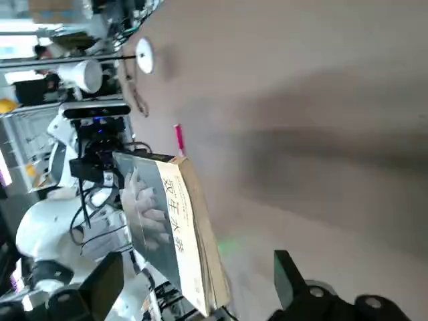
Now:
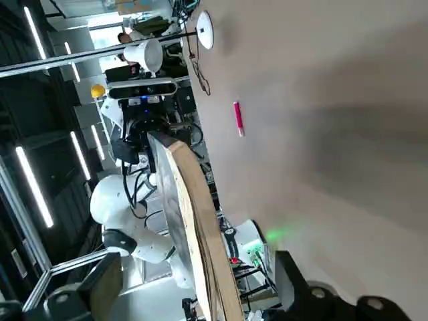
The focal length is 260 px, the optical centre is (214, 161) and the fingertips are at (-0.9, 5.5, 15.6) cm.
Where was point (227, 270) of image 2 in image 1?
[218, 265]
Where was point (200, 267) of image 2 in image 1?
[193, 265]
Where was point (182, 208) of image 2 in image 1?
[174, 212]
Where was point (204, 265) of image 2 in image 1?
[201, 262]
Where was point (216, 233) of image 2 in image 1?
[208, 231]
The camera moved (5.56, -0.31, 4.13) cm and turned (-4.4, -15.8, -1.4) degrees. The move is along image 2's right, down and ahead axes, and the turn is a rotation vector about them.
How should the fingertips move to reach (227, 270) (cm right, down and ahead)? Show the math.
In image 1: (218, 265)
Lens distortion: small
Corrected for the turn = (218, 265) rotated by (4.4, 15.8, 1.4) degrees = (288, 247)
Shift in x = 288 − 227 = 61 px
Pixels from centre = 288 − 214 = 74 px
Depth = (focal length × move right − pixels from centre × move ahead) ÷ shift = (260 × 5.56 − 74 × 4.13) ÷ 61 = (1445.6 − 305.62) ÷ 61 = 1139.98 ÷ 61 = 18.7 cm
Right of the camera = (x − centre x) × depth ÷ focal length = (227 − 214) × 18.7 ÷ 260 = 0.9 cm
Down from the camera = (y − centre y) × depth ÷ focal length = (270 − 161) × 18.7 ÷ 260 = 7.8 cm
Offset = (right, down, depth) − fingertips = (0.9, 7.8, 18.7) − (-0.9, 5.5, 15.6) = (1.8, 2.3, 3.1) cm
If I closed now, would that point be between the fingertips? no
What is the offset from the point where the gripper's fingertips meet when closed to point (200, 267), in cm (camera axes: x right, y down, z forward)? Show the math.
In image 1: (193, 265)
Lens distortion: small
Corrected for the turn = (193, 265) rotated by (4.4, 15.8, 1.4) degrees = (263, 244)
Shift in x = 263 − 200 = 63 px
Pixels from centre = 263 − 214 = 49 px
Depth = (focal length × move right − pixels from centre × move ahead) ÷ shift = (260 × 5.56 − 49 × 4.13) ÷ 63 = (1445.6 − 202.37) ÷ 63 = 1243.23 ÷ 63 = 19.7 cm
Right of the camera = (x − centre x) × depth ÷ focal length = (200 − 214) × 19.7 ÷ 260 = -1.1 cm
Down from the camera = (y − centre y) × depth ÷ focal length = (267 − 161) × 19.7 ÷ 260 = 8.0 cm
Offset = (right, down, depth) − fingertips = (-1.1, 8.0, 19.7) − (-0.9, 5.5, 15.6) = (-0.2, 2.5, 4.1) cm
If I closed now, would that point be between the fingertips? no
